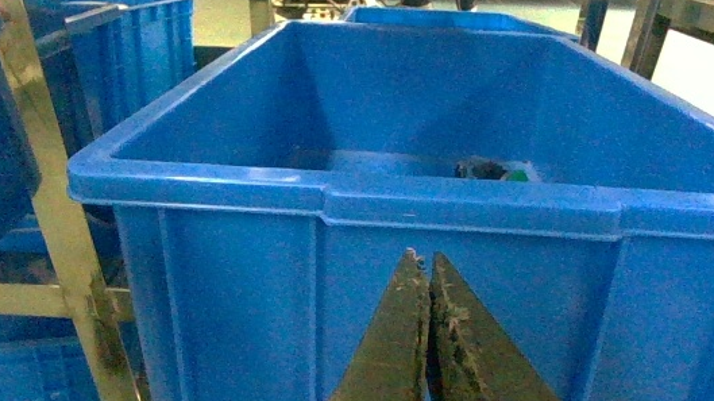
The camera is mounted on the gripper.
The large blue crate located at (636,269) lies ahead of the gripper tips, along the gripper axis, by 101 mm.
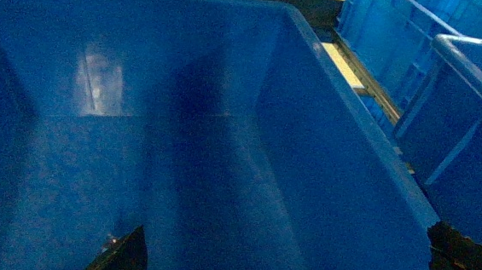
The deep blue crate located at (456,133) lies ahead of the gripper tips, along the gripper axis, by 330 mm.
